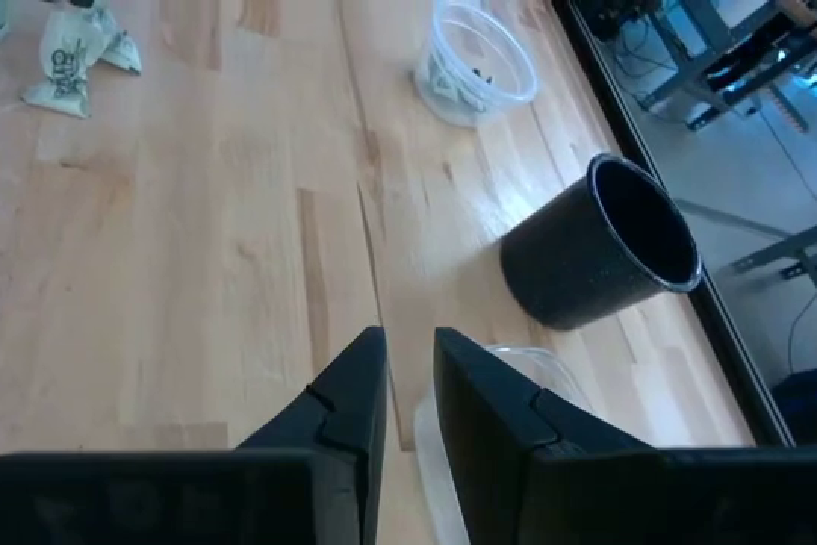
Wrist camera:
- how wide would u say the black mug near (599, 252) is
- 8.5 centimeters
